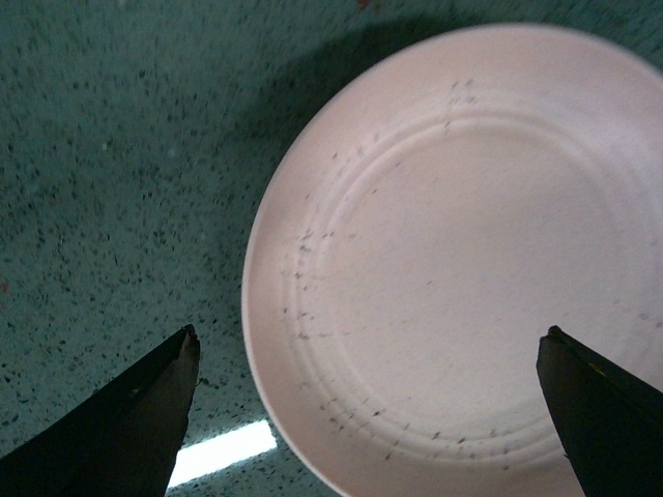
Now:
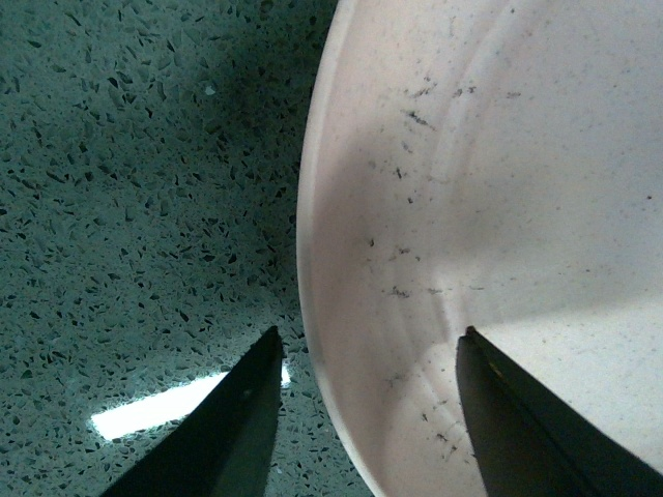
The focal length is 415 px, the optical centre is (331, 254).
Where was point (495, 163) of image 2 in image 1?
[348, 267]
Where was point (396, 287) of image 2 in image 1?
[301, 333]
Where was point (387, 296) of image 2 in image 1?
[296, 338]
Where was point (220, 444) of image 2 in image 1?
on the gripper
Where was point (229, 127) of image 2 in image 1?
[211, 255]
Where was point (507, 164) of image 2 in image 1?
[354, 267]
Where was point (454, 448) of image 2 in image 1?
[340, 426]
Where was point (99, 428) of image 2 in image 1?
hidden
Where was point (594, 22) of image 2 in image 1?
[387, 201]
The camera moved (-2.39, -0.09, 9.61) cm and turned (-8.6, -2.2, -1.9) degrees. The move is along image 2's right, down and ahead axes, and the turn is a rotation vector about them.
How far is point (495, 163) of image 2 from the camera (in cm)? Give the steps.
Same point in image 1: (348, 267)
Lens distortion: small
With the camera's turn undone = (348, 267) rotated by (8.6, 2.2, 1.9) degrees = (365, 205)
Parallax in x = 365 - 495 = -130 px
Pixels from centre = 365 - 331 = 34 px
Depth = (focal length · move right - pixels from centre · move ahead) / parallax = (415 · (-2.39) - 34 · 9.61) / (-130) = (-991.85 - 326.74) / (-130) = -1318.59 / (-130) = 10.1 cm
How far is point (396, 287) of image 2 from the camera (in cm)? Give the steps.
Same point in image 1: (301, 333)
Lens distortion: small
With the camera's turn undone = (301, 333) rotated by (8.6, 2.2, 1.9) degrees = (316, 269)
Parallax in x = 316 - 396 = -80 px
Pixels from centre = 316 - 331 = -15 px
Depth = (focal length · move right - pixels from centre · move ahead) / parallax = (415 · (-2.39) - (-15) · 9.61) / (-80) = (-991.85 - (-144.15)) / (-80) = -847.7 / (-80) = 10.6 cm
